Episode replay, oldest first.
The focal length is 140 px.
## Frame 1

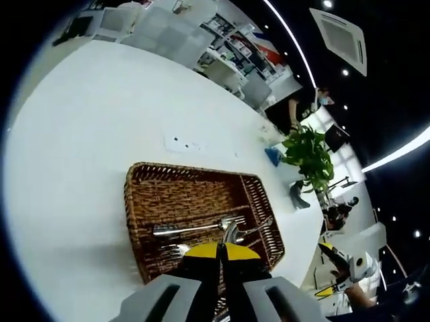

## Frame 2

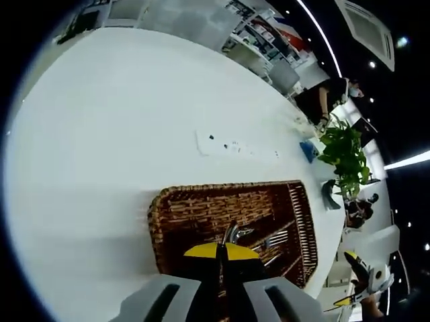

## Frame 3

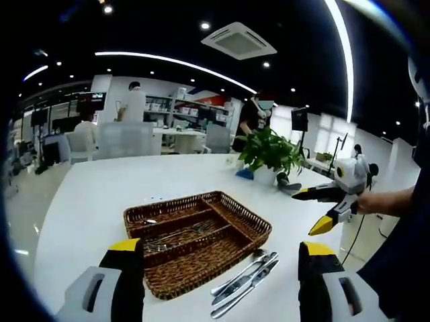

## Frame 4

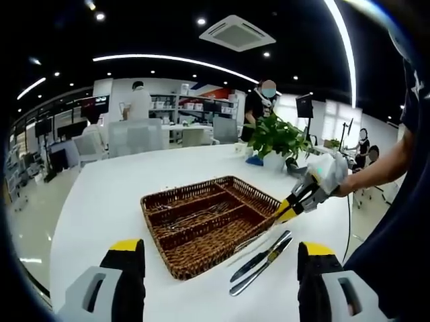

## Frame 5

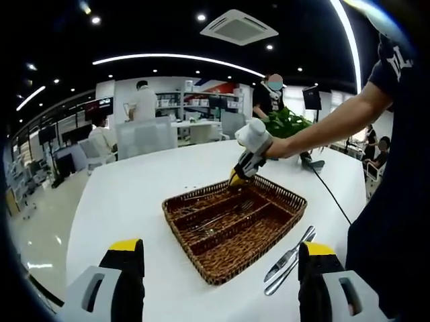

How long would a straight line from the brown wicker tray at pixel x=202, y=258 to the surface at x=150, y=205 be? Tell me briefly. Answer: About 25.0cm apart.
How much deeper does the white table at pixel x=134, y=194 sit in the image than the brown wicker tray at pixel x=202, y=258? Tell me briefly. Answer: 19.3cm farther.
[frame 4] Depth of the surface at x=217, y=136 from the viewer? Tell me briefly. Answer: Close to 215.9cm.
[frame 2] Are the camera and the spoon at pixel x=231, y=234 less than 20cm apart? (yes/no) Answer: yes
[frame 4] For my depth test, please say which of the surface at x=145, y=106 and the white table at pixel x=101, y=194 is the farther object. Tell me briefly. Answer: The surface at x=145, y=106 is further away.
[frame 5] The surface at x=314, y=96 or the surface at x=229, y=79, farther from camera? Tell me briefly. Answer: I'd go with the surface at x=229, y=79.
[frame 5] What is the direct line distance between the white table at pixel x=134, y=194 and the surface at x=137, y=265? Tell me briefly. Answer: Straight line: 46.8cm.
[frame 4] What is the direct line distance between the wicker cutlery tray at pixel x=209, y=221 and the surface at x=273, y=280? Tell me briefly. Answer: Straight line: 19.5cm.
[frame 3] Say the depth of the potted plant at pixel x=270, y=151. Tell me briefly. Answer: Its depth is about 67.4cm.
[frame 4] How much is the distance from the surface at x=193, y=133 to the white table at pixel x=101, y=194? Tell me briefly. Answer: Just about 277.8cm.
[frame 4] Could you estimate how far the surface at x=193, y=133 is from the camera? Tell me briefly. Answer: Somewhere near 298.6cm.
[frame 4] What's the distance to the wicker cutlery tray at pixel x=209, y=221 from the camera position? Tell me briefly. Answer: Roughly 31.4cm from the viewpoint.
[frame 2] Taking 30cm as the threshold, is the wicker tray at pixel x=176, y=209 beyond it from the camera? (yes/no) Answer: no
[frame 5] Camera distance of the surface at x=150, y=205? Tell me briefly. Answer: About 40.1cm from the camera.
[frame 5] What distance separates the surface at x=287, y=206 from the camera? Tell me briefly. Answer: Approximately 41.6cm.
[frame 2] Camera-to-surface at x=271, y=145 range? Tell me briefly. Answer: I'd say 39.5cm.
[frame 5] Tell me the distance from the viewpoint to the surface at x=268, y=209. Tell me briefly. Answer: Approximately 37.3cm.
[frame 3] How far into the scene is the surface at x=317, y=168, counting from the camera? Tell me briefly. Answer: Estimated at 289.3cm.
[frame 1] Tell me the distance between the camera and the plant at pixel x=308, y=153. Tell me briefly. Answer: Looks like 55.2cm.
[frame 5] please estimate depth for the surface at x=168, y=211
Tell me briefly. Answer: Roughly 36.3cm.
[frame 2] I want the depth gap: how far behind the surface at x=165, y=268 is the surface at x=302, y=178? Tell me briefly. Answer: My estimate is 37.7cm.
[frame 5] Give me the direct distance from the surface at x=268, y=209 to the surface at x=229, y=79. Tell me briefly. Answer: Roughly 554.2cm.
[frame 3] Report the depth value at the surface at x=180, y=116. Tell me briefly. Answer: About 414.4cm from the camera.
